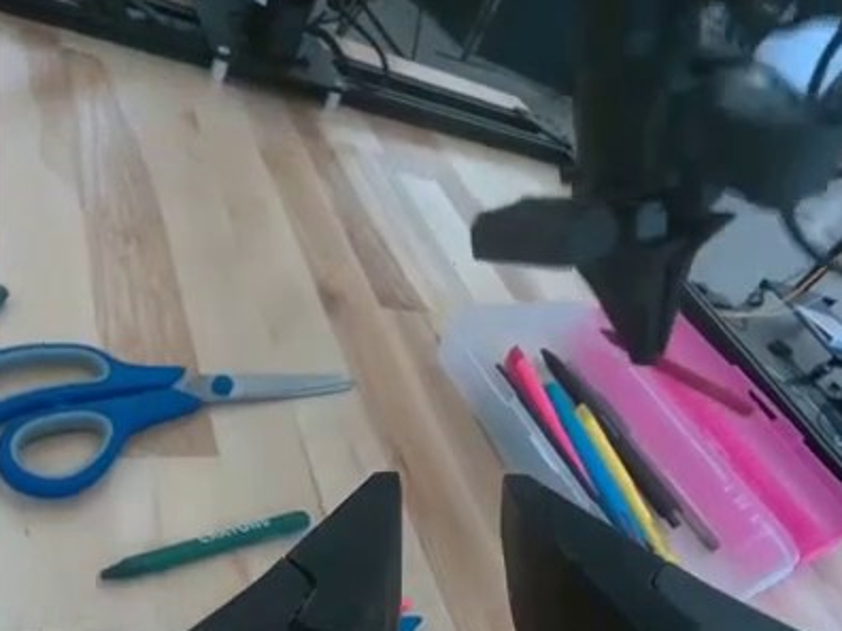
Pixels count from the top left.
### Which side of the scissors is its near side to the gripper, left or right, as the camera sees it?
right

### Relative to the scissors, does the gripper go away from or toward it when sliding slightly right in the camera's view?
away from

